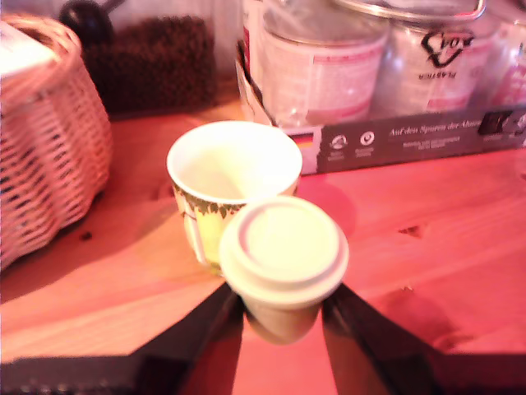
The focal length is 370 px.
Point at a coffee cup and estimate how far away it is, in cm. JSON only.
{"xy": [234, 164], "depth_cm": 27.1}
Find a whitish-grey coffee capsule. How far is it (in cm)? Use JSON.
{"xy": [283, 251], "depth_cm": 10.0}
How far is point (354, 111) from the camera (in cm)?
30.9
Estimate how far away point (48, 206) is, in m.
0.241
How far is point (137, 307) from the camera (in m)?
0.238
